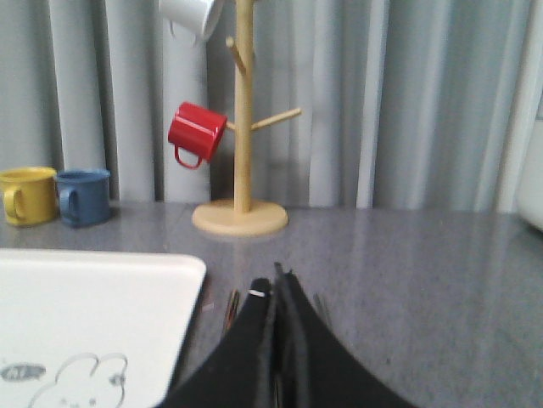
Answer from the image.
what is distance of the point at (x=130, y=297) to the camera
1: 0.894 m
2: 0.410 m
2: 0.410 m
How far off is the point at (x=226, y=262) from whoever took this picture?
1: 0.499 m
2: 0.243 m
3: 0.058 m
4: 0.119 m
1: 0.499 m
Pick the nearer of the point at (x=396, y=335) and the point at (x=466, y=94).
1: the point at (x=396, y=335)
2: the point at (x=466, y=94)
1: the point at (x=396, y=335)
